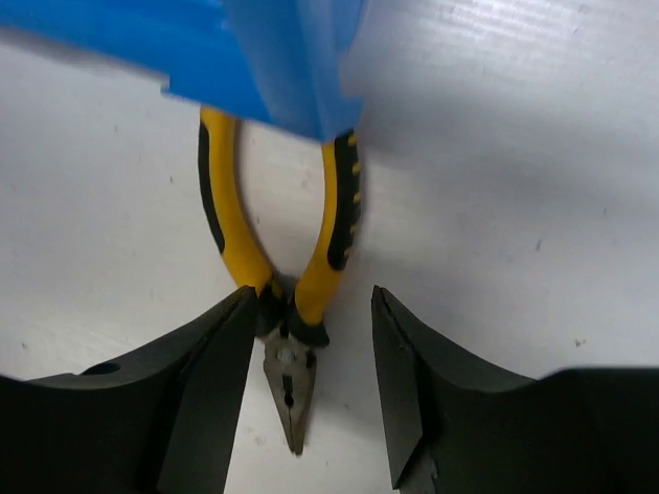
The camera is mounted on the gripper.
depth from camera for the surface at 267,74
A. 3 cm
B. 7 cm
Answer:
B
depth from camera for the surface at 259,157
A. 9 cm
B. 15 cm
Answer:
B
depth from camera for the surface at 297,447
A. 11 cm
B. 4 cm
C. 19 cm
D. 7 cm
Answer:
C
